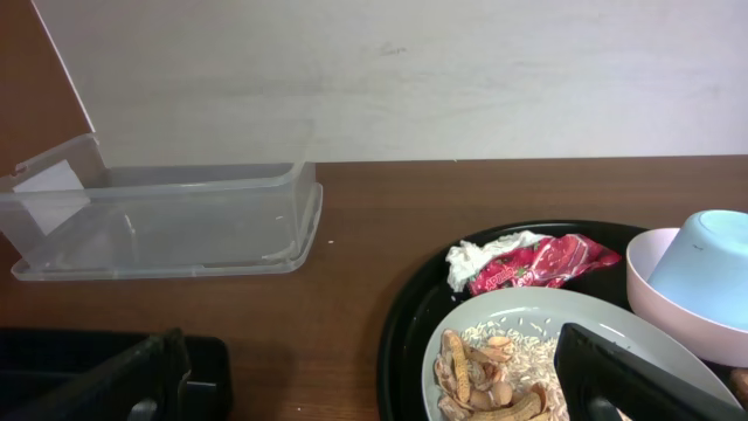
**Imagine someone sliding the red wrapper over to the bowl @ (715, 340). Right or left, in the image?**
Right.

**Pick the pale blue cup as your reference: is the red wrapper to the left or to the right in the frame?**
Left.

**In the image, does the bowl @ (715, 340) appear up or down from the red wrapper?**
Down.

**To drag the pale blue cup across to the bowl @ (715, 340), does it go up or down in the image?**
Down.

